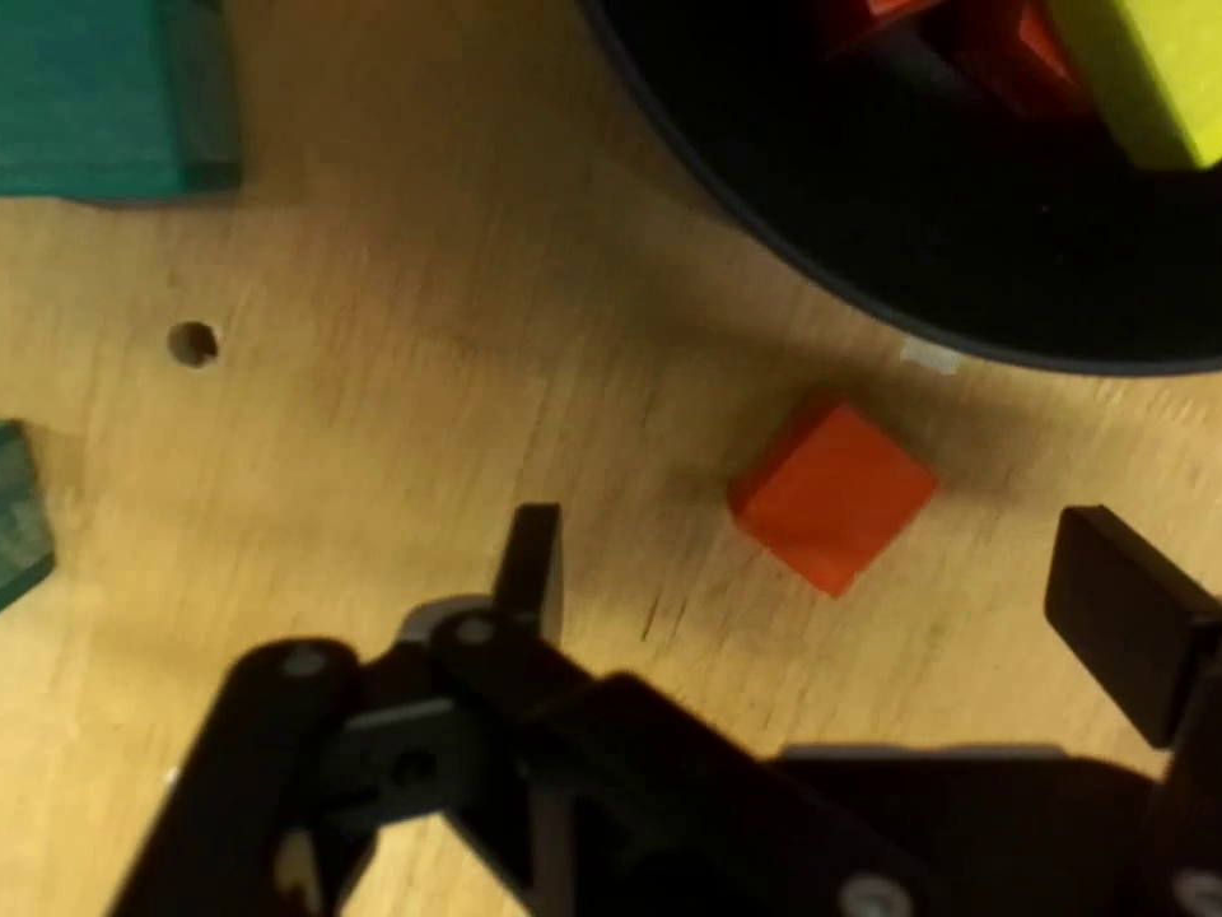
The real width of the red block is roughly 3.1 centimetres.
